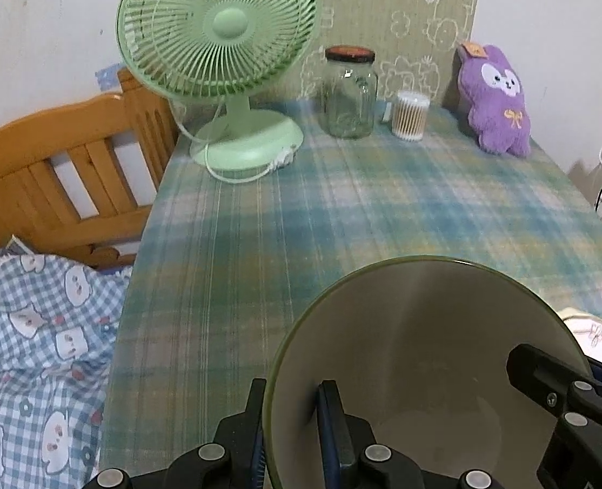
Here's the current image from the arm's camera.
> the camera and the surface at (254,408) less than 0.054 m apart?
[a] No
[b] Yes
a
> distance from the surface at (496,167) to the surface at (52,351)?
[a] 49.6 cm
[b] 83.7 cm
b
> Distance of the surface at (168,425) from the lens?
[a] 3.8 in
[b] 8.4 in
b
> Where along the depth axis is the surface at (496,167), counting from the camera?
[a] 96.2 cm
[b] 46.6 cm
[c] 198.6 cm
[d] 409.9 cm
b
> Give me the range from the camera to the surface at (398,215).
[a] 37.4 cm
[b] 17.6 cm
a
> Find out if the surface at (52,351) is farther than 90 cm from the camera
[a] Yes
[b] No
b
